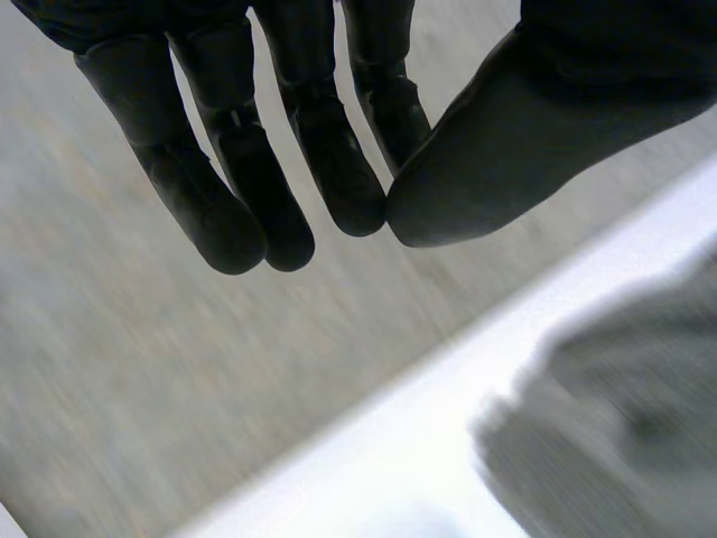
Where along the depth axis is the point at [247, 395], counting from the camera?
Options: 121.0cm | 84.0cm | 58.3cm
58.3cm
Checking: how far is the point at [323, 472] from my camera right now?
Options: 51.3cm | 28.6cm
51.3cm
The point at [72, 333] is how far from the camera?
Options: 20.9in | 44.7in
20.9in
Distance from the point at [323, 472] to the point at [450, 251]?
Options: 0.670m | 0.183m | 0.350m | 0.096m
0.350m
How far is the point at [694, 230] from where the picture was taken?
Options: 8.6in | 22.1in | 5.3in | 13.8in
22.1in
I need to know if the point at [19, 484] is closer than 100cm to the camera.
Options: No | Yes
Yes
